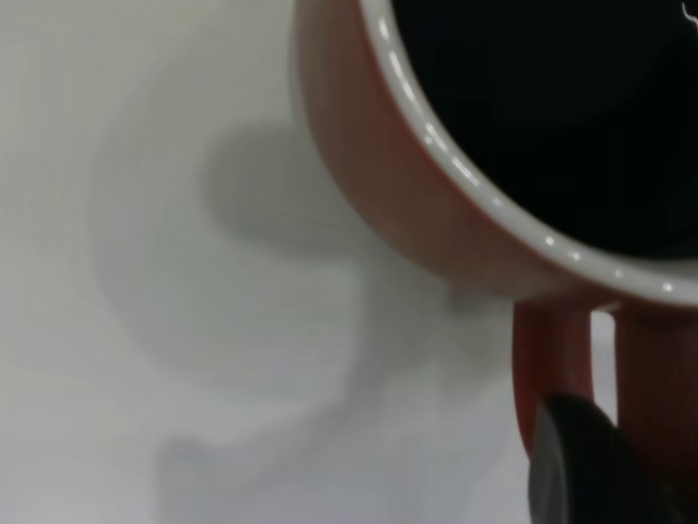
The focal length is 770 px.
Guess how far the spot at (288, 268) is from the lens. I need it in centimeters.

I'd estimate 18.4 centimeters.

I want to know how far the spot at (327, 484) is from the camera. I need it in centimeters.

18.6 centimeters.

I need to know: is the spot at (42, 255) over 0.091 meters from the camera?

Yes

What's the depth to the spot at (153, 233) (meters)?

Approximately 0.184 meters.

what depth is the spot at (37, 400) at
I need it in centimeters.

I'd say 18.5 centimeters.

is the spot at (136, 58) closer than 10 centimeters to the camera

No

